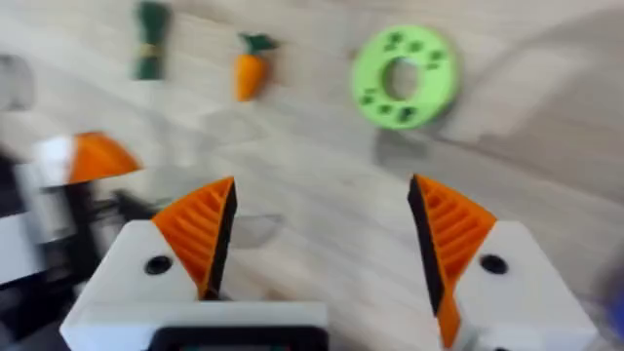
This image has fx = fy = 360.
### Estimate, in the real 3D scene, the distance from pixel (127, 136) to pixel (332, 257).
Straight-line distance, pixel (127, 136) to pixel (332, 257): 0.365 metres.

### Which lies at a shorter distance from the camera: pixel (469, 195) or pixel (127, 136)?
For pixel (469, 195) versus pixel (127, 136), closer to the camera is pixel (469, 195).

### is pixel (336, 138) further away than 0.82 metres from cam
no

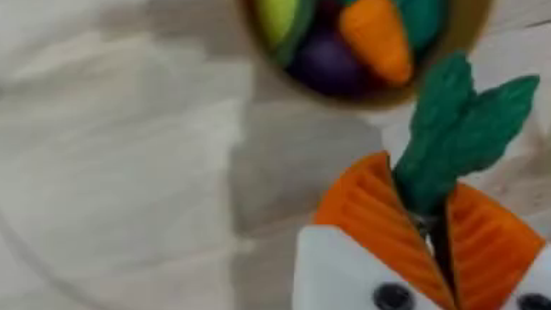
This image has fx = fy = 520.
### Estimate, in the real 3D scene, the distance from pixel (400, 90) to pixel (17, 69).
Straight-line distance, pixel (400, 90) to pixel (17, 69): 0.248 metres.

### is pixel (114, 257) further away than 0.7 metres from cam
no

